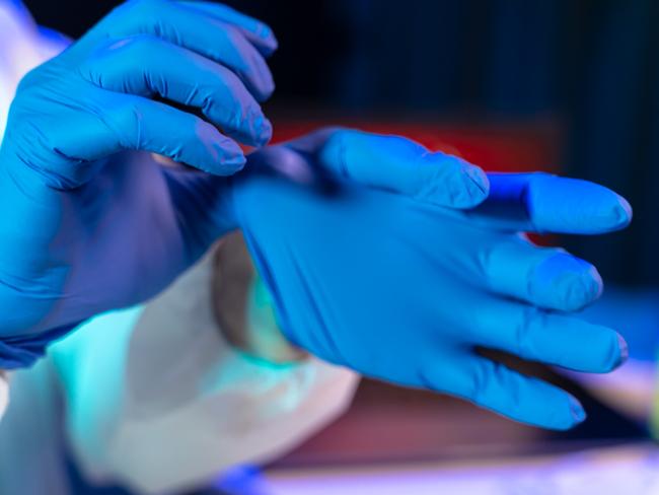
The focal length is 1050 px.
### In the real world, how wide is the blue nitrile glove located at (427, 268) (millimetres)? Reply in plain English.
Around 102 mm across.

